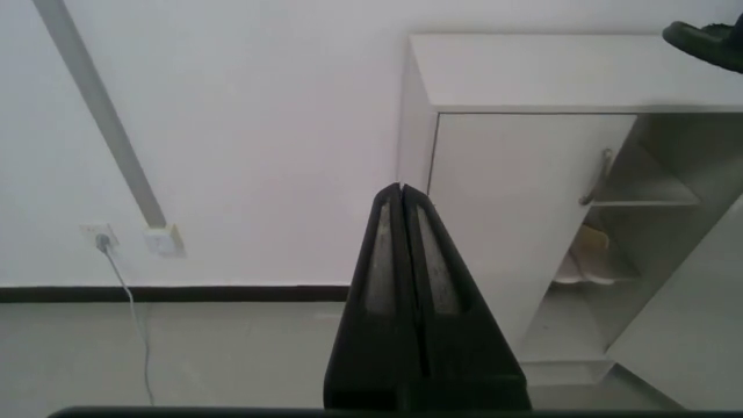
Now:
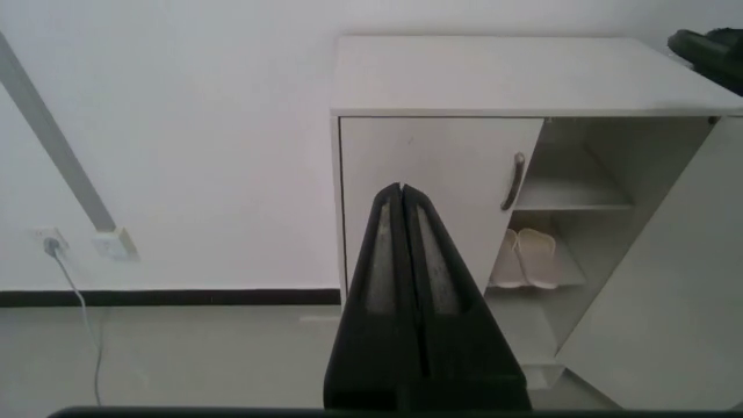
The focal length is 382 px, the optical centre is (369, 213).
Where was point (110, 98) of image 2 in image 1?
[176, 96]
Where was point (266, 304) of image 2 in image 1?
[308, 301]
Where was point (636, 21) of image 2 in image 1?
[704, 17]
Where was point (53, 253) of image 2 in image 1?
[104, 249]
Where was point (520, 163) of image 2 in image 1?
[607, 158]
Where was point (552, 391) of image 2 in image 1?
[597, 387]
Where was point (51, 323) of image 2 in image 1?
[98, 318]
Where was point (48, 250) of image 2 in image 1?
[99, 246]
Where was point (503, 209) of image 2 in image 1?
[582, 204]
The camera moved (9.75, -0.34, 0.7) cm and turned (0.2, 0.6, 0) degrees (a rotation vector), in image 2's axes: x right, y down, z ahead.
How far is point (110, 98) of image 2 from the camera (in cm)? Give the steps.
Match in image 1: (176, 96)
Lens distortion: small
With the camera's turn undone = (176, 96) rotated by (-0.2, -0.6, 0) degrees = (171, 97)
Parallax in x = 171 - 110 = 61 px
Pixels from centre = 171 - 369 = -198 px
Depth = (focal length * move right - pixels from centre * move ahead) / parallax = (382 * 9.75 - (-198) * 0.7) / 61 = (3724.5 - (-138.6)) / 61 = 3863.1 / 61 = 63.3 cm
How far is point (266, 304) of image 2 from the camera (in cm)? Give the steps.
Match in image 1: (308, 301)
Lens distortion: small
With the camera's turn undone = (308, 301) rotated by (-0.2, -0.6, 0) degrees = (304, 303)
Parallax in x = 304 - 266 = 38 px
Pixels from centre = 304 - 369 = -65 px
Depth = (focal length * move right - pixels from centre * move ahead) / parallax = (382 * 9.75 - (-65) * 0.7) / 38 = (3724.5 - (-45.5)) / 38 = 3770 / 38 = 99.2 cm
